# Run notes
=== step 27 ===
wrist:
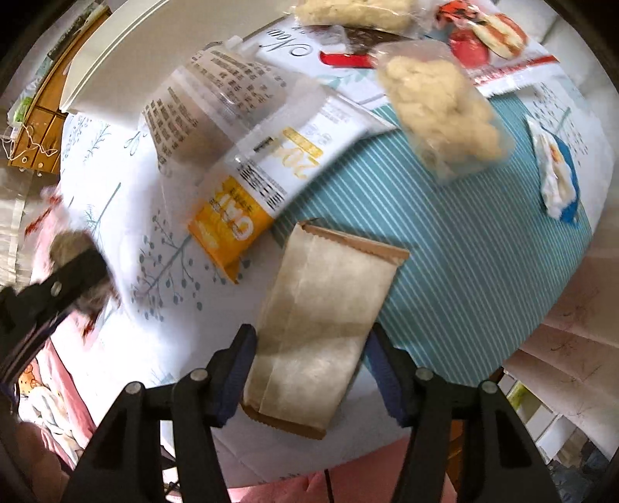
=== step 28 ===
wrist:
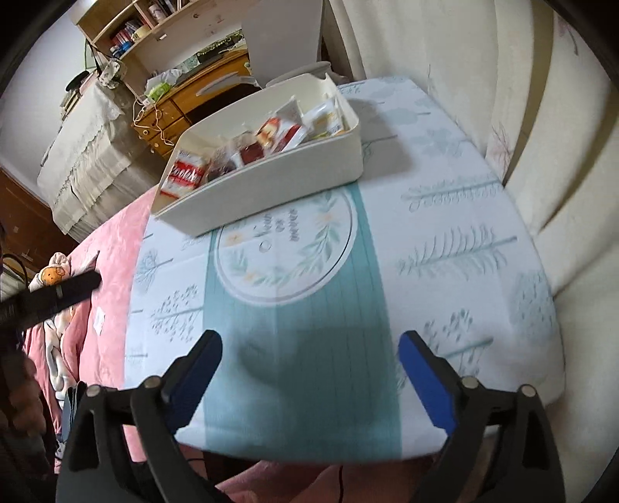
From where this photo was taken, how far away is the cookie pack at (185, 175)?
30.6 centimeters.
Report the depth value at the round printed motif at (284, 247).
29.5 centimeters.
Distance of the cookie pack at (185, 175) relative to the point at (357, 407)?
38.0 centimeters.
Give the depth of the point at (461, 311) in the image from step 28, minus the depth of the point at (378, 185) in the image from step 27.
9.7 centimeters.
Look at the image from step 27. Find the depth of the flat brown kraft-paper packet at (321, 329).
9.7 centimeters.
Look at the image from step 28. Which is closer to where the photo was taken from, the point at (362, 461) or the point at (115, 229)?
The point at (362, 461).
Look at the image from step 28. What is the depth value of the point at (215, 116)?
38.0 centimeters.
